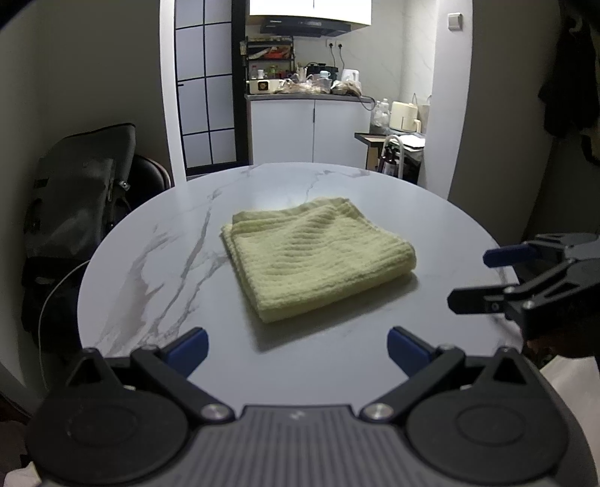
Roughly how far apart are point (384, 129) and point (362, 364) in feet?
7.827

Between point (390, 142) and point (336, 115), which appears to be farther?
point (336, 115)

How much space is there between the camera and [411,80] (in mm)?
2078

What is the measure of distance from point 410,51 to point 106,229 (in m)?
2.866

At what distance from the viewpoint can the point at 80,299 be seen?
23.6 cm

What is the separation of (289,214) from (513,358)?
0.996 ft

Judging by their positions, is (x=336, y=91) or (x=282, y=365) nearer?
(x=282, y=365)

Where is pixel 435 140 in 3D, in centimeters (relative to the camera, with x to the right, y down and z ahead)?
(66.9, -60.0, 112.6)

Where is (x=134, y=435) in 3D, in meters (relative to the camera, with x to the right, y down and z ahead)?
(-0.034, 0.036, 0.042)

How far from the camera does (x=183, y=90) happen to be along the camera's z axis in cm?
196.9

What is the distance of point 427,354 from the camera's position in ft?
0.326

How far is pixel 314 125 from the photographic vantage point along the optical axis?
6.455 ft

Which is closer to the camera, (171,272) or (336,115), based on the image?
(171,272)

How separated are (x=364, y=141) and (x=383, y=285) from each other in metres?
1.561

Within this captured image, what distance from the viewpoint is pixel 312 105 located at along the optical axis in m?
1.861

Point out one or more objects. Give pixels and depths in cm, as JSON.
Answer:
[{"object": "round marble table", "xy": [157, 239], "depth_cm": 32.9}, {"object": "pale green ribbed towel", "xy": [315, 259], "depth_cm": 27.5}, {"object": "cluttered counter", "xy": [307, 89], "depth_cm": 181.0}, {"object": "dark bag", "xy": [78, 194], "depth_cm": 54.0}]

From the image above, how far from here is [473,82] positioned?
80.1 centimetres

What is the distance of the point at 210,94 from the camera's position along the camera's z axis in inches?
81.50
